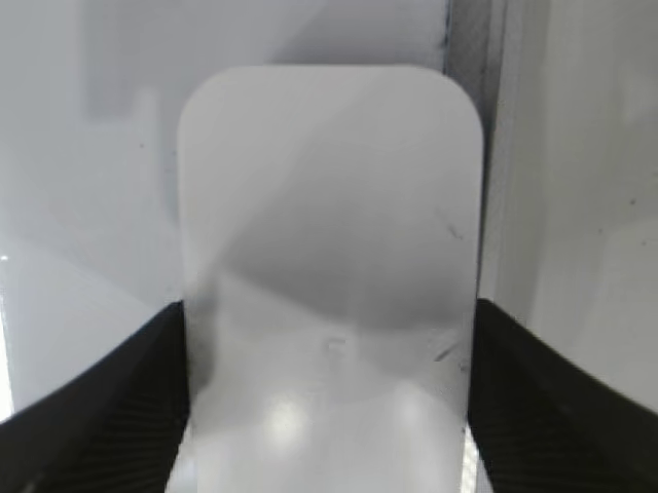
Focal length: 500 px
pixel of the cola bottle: not found
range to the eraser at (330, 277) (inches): 4
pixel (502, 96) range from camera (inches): 5
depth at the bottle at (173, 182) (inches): no bottle visible
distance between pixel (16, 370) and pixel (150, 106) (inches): 3
